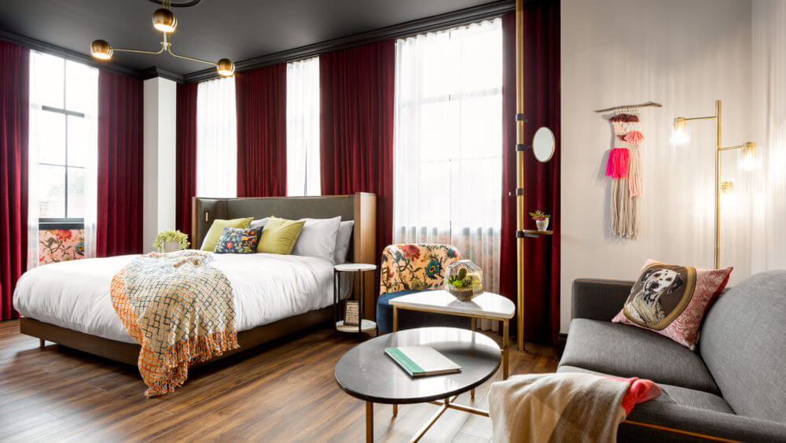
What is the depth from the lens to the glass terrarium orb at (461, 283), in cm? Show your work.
Edges: (463, 259), (463, 301)
Actual size across the view: about 24.7 cm
Apparent size = 301 - 259 = 42 px
Focal length: about 410 px
Depth = focal length * actual size / apparent size = 410 * 24.7 / 42 = 241.1 cm
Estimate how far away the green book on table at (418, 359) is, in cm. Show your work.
Edges: (384, 349), (461, 371)
Actual size across the view: about 30.8 cm
Apparent size = sqrt((461 - 384)^2 + (371 - 349)^2) = 80 px
Depth = focal length * actual size / apparent size = 410 * 30.8 / 80 = 157.8 cm
